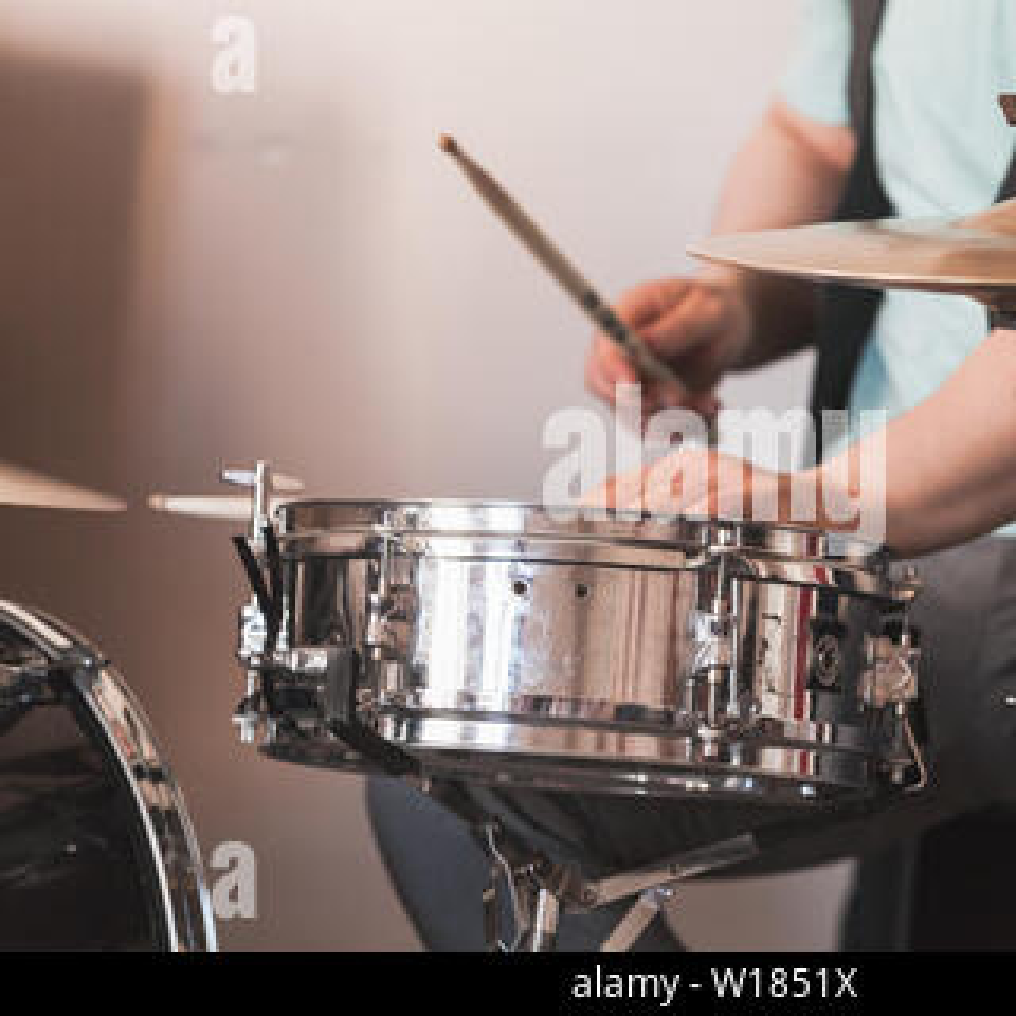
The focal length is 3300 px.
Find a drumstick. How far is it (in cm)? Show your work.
Position in the image: (560, 268)
Edges: (442, 134), (681, 392)
Apparent span = sqrt((681 - 442)^2 + (392 - 134)^2) = 352 px
Actual span ≈ 23.1 cm
Depth = focal length * actual span / apparent span = 3300 * 23.1 / 352 = 216.6 cm
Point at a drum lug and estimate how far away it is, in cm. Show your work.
Position in the image: (392, 608)
Edges: (388, 658), (392, 538)
Apparent span = sqrt((392 - 388)^2 + (658 - 538)^2) = 120 px
Actual span ≈ 6.6 cm
Depth = focal length * actual span / apparent span = 3300 * 6.6 / 120 = 181.5 cm
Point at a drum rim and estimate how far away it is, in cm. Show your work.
Position in the image: (573, 531)
Edges: (274, 512), (884, 550)
Apparent span = sqrt((884 - 274)^2 + (550 - 512)^2) = 611 px
Actual span ≈ 33.3 cm
Depth = focal length * actual span / apparent span = 3300 * 33.3 / 611 = 179.9 cm
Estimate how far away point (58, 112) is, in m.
2.705
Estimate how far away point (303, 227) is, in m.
2.713
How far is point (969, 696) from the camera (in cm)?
214.9
